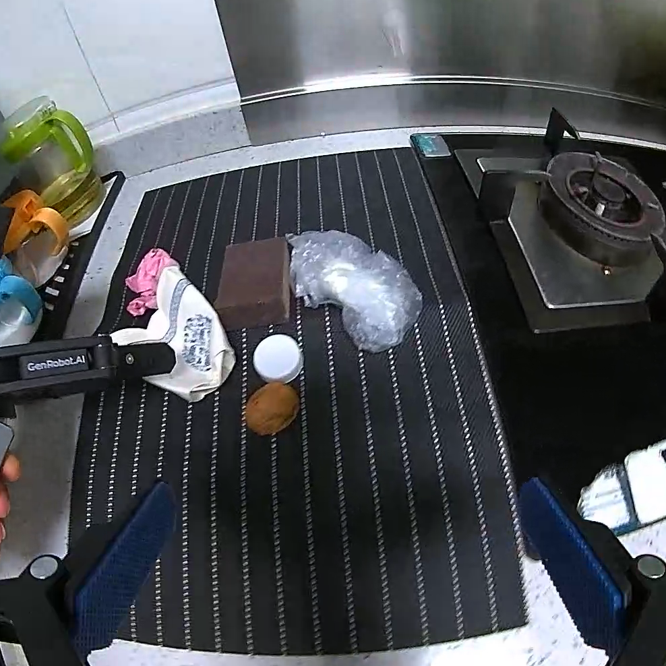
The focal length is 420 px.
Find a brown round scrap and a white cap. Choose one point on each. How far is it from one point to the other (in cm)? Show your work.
Brown round scrap: pixel (271, 408), depth ~ 25.4 cm
White cap: pixel (278, 358), depth ~ 27.0 cm
Offset across the image ~ 3.1 cm
Depth offset = 27.0 - 25.4 = 1.6 cm
Distance = sqrt(offset across the image**2 + depth offset**2) = sqrt(3.1**2 + 1.6**2) = 3.5 cm
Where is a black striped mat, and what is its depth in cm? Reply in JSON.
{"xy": [344, 534], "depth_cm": 22.6}
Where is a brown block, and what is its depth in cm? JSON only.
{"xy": [255, 287], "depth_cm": 27.8}
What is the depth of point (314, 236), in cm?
29.5
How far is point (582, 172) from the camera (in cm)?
29.9
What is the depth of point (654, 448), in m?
0.219
